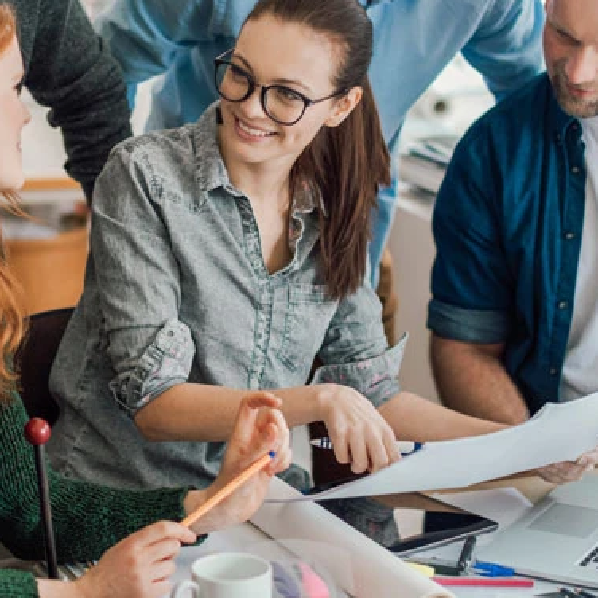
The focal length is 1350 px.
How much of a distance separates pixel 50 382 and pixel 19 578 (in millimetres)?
485

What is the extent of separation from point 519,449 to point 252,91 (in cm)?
52

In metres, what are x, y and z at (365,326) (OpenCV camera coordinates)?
(0.09, 0.04, 1.77)

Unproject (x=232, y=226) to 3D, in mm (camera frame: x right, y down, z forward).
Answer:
(-81, -89, 1661)

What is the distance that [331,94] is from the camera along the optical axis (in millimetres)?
1654

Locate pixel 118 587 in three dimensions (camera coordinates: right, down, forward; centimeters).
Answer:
(-17, 27, 125)

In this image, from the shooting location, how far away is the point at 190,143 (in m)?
1.67

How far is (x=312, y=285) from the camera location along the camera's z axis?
1.71m

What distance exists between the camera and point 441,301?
6.80 feet

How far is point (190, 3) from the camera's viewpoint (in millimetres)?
2120

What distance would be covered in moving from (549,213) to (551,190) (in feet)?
0.12

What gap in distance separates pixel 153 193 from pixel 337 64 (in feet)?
0.91

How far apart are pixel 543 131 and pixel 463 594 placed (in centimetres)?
88

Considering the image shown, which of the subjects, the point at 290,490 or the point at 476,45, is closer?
the point at 290,490

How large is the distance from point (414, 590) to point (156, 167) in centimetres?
65

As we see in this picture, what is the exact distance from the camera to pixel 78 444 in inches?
64.6

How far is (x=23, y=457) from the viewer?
1441 millimetres

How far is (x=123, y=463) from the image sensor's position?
1620mm

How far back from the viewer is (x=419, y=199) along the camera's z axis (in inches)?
133

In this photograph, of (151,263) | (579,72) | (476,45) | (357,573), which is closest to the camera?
(357,573)

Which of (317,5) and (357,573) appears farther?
(317,5)

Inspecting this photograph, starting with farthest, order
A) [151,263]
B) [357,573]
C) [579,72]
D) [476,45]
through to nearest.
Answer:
[476,45]
[579,72]
[151,263]
[357,573]

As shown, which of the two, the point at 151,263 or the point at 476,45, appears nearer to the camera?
the point at 151,263
